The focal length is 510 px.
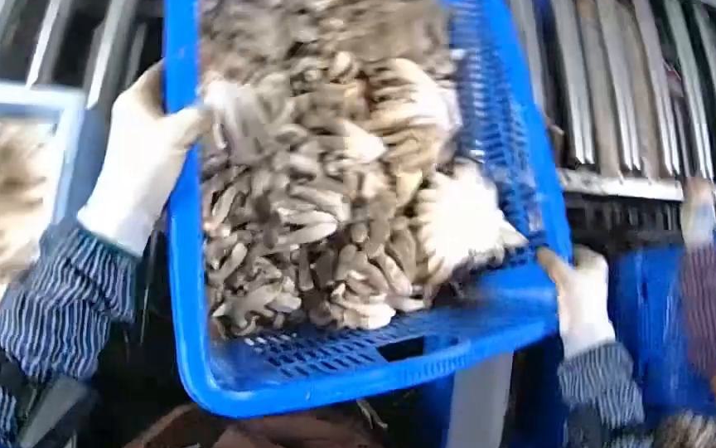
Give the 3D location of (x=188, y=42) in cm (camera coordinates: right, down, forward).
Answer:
(-14.8, -15.9, 40.9)

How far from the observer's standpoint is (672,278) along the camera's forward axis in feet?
3.06

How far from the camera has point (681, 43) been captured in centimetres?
98.8

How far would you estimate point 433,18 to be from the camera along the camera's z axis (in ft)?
2.13

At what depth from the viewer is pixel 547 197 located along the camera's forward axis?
2.041ft

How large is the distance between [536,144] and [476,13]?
0.26 m

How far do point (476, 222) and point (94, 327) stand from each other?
0.44 metres

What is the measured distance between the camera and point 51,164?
504 millimetres

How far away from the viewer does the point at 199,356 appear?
37.7 centimetres

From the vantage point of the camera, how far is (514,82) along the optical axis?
676 mm

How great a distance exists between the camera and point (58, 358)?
1.044 feet

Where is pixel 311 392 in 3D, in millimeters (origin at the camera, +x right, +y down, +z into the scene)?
(-35, 145, 418)

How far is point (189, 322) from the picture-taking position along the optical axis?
37.7 cm

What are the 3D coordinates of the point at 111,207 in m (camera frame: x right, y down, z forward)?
(-0.182, -0.009, 0.347)
